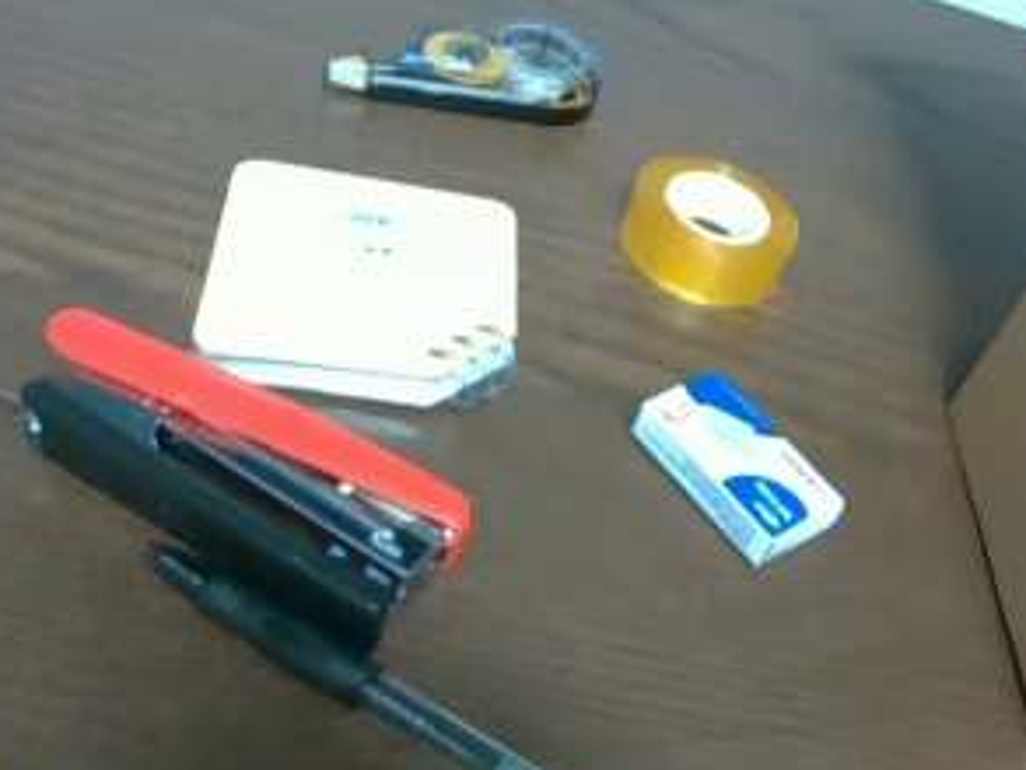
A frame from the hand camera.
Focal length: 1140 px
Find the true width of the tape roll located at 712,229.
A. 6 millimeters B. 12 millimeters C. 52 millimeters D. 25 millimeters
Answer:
C
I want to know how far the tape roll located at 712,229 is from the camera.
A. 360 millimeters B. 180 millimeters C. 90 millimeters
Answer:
A
